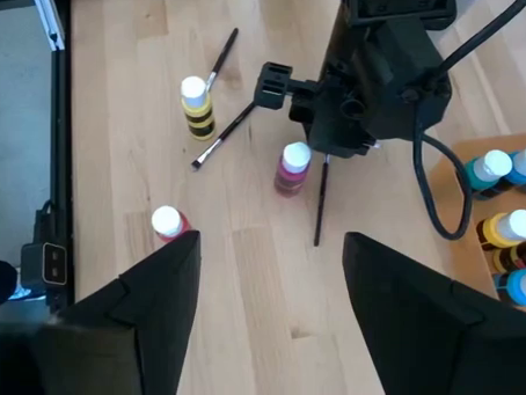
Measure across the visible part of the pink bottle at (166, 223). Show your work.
Physical span: about 2.9 cm
Edges: (155, 230), (182, 214)
Apparent span = sqrt((182 - 155)^2 + (230 - 214)^2) = 31 px
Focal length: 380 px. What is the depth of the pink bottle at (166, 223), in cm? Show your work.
Depth = focal length * physical span / apparent span = 380 * 2.9 / 31 = 35.5 cm
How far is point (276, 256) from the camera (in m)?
0.441
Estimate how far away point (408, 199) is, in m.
0.459
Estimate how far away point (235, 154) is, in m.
0.484
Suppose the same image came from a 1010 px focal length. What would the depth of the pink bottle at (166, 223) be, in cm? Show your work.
Depth = focal length * physical span / apparent span = 1010 * 2.9 / 31 = 94.5 cm
